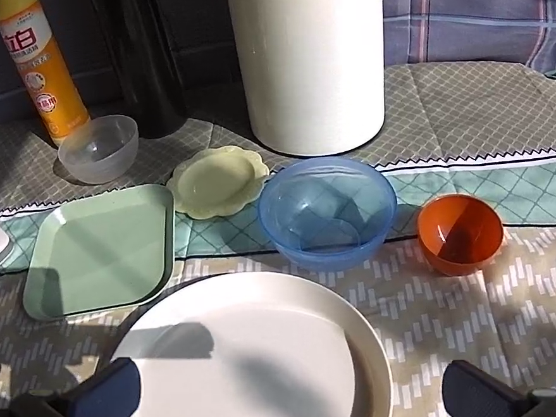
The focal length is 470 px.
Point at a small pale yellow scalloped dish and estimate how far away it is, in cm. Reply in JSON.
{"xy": [216, 181], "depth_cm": 44.6}
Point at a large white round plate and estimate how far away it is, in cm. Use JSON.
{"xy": [265, 379], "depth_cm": 30.8}
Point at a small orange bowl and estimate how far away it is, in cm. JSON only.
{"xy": [459, 228], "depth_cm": 36.1}
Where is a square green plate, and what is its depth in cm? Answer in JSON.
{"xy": [104, 250], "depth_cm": 40.3}
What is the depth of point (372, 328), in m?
0.307
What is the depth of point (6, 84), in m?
0.543
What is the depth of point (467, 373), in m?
0.114
